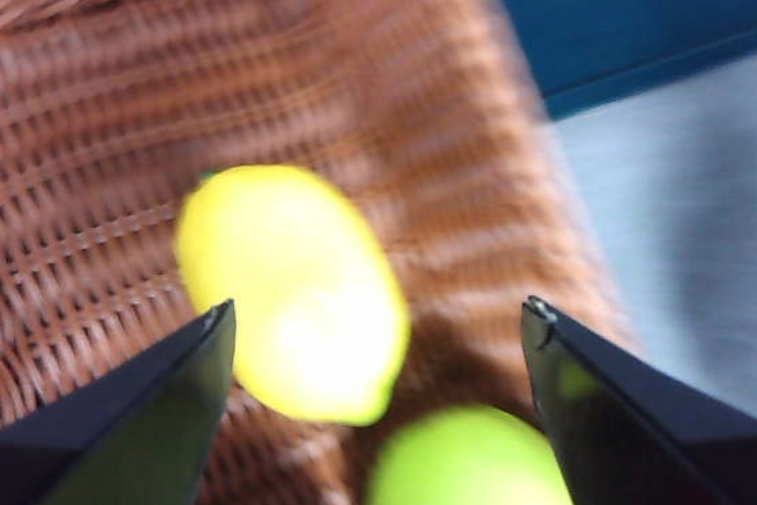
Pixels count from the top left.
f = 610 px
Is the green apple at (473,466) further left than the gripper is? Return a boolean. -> false
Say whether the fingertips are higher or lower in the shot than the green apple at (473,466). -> higher
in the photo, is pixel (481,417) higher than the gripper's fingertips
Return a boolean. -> false
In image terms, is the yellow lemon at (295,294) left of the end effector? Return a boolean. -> true
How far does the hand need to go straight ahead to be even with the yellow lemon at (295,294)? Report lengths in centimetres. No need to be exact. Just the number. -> 3
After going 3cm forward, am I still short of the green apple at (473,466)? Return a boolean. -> false
